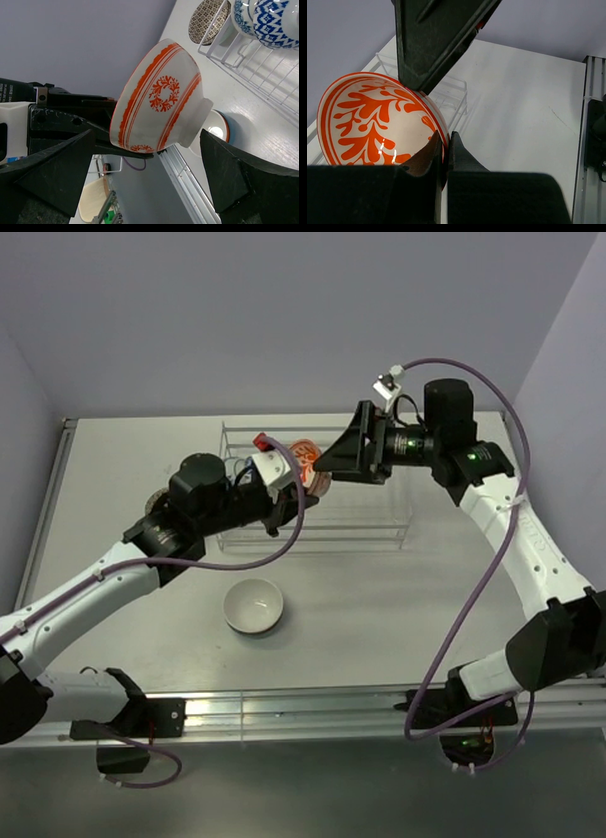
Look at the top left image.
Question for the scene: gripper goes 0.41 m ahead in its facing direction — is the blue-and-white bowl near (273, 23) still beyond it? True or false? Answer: False.
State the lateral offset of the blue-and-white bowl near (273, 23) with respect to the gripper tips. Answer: Right 0.179 m.
